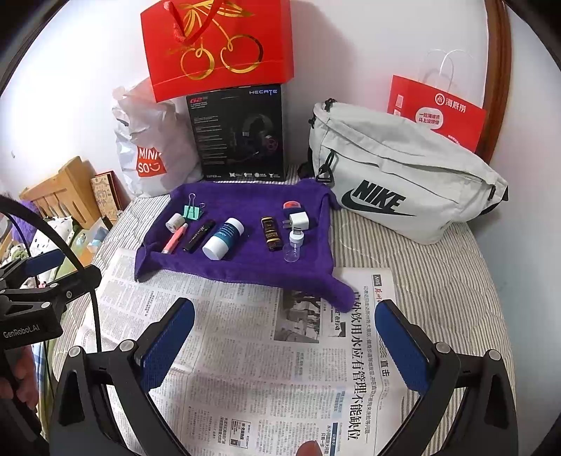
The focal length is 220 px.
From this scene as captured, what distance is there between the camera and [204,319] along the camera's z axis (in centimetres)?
28.3

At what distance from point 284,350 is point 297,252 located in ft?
0.529

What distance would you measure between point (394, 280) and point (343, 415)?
0.220 m

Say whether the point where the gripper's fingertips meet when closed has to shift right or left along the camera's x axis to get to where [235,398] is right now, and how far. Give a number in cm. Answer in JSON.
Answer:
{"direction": "left", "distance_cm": 6.1}

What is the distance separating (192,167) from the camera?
48.9cm

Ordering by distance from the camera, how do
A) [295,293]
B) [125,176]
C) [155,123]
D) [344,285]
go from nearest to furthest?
[344,285] → [295,293] → [155,123] → [125,176]

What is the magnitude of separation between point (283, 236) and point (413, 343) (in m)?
0.320

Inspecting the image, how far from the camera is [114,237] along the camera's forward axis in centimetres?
40.6

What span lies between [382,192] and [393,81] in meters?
0.296

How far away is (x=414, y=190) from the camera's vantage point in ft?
1.006

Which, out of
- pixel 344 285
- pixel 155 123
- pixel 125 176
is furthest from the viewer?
pixel 125 176

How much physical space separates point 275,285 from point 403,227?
0.253 meters

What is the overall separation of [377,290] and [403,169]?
20.8 centimetres

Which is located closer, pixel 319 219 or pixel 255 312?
pixel 255 312

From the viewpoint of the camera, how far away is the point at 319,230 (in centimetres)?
35.8

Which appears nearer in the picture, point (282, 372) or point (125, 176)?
point (282, 372)

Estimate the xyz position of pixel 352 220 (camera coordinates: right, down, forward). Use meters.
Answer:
(0.133, -0.036, 0.410)

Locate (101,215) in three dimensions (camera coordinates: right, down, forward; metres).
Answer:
(-0.843, -0.107, 0.721)

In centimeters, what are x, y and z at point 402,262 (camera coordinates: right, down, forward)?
(20.5, 4.2, 33.5)

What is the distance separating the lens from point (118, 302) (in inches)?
11.48

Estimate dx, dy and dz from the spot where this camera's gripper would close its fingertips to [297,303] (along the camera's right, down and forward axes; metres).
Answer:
(0.017, 0.057, 0.169)

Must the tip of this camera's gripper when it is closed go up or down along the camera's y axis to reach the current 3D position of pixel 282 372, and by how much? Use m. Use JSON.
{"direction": "down", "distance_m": 0.129}

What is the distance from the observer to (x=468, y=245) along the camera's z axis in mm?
353

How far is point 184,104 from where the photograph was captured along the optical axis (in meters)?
0.437

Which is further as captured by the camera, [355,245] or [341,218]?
[341,218]

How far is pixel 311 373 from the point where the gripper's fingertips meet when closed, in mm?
165

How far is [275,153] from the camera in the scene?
454 millimetres
